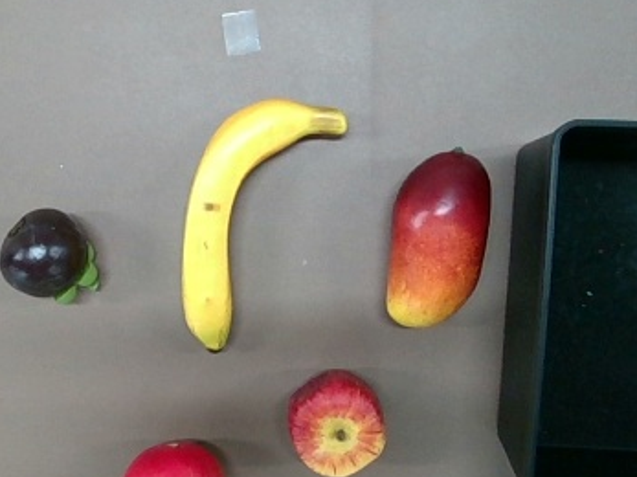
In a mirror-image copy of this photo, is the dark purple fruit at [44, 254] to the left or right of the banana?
Right
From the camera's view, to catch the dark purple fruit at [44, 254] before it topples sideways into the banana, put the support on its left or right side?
Right
